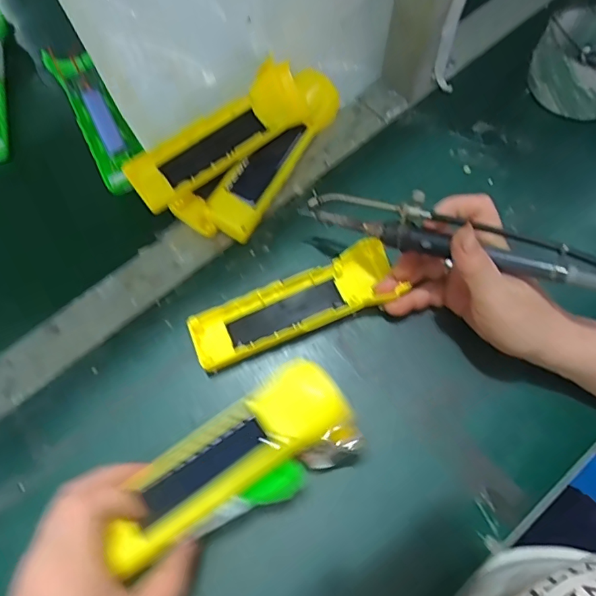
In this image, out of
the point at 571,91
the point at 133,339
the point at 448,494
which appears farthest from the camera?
the point at 571,91

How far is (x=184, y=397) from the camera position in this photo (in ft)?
1.220

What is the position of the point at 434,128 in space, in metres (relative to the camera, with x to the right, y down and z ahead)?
(0.125, -0.156, 0.453)

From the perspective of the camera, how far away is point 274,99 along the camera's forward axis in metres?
0.413

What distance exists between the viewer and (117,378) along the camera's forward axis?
14.84 inches

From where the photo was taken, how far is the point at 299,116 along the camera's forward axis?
425mm

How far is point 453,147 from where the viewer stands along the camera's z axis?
446 millimetres

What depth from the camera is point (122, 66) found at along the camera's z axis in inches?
14.75

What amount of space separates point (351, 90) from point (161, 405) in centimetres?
33.1

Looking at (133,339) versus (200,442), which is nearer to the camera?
(200,442)

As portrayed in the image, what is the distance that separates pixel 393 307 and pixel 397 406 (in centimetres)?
7.3

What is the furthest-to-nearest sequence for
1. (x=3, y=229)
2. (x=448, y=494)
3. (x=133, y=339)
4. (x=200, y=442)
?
(x=3, y=229) → (x=133, y=339) → (x=448, y=494) → (x=200, y=442)

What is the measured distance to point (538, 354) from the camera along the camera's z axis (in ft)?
1.079

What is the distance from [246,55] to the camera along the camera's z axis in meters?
0.461

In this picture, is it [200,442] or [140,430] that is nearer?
[200,442]

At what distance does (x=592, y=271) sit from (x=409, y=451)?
0.168m

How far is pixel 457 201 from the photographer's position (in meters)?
0.329

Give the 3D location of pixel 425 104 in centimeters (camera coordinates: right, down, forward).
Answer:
(11.9, -18.0, 45.8)

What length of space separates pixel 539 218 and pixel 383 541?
0.293 m

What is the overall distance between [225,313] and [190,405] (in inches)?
2.92

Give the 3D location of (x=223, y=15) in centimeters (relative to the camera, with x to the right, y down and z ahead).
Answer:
(-6.4, -24.2, 42.2)

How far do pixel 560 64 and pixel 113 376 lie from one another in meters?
0.455

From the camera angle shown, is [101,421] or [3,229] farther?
[3,229]
